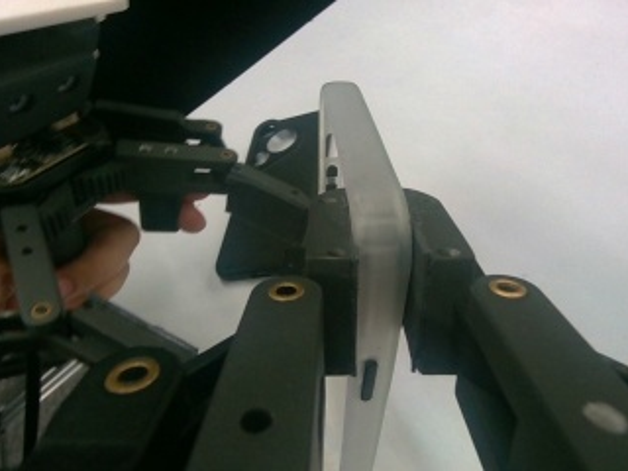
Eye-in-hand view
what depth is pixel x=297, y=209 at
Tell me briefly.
Somewhere near 7.2 inches.
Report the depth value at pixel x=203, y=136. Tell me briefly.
Depth: 7.7 inches.
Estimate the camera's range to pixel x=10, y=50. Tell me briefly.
Close to 5.2 inches.
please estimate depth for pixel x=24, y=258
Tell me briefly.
5.3 inches.
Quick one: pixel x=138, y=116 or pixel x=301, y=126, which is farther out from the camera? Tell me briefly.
Pixel x=301, y=126.
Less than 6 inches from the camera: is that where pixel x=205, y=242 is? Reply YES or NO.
NO.
